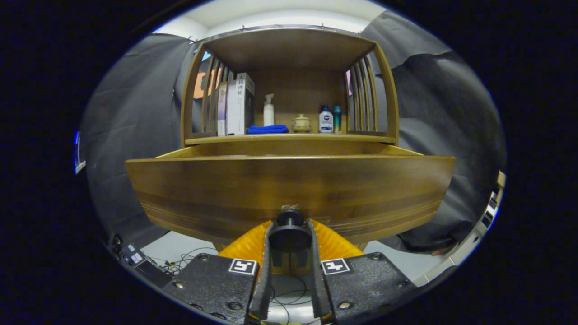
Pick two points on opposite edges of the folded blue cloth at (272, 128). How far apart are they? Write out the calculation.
Real span ~ 14.5 cm
Opposite edges: (247, 130), (288, 128)
Span in pixels = sqrt((288 - 247)**2 + (130 - 128)**2) = 41 px
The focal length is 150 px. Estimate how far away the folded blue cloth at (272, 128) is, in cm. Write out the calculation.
Depth = focal length * real span / span in pixels = 150 * 14.5 / 41 = 53.0 cm
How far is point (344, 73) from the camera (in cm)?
55.0
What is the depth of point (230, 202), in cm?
12.8
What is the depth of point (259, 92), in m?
0.60
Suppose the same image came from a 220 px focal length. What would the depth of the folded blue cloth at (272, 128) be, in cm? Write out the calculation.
Depth = focal length * real span / span in pixels = 220 * 14.5 / 41 = 77.8 cm
